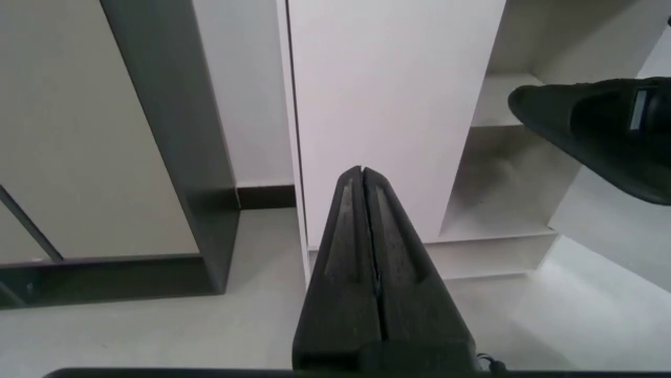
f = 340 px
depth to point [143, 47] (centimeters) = 41.9
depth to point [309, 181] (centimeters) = 52.7
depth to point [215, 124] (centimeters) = 70.2
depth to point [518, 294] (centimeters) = 69.8
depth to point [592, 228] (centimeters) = 57.8
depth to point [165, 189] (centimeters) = 51.2
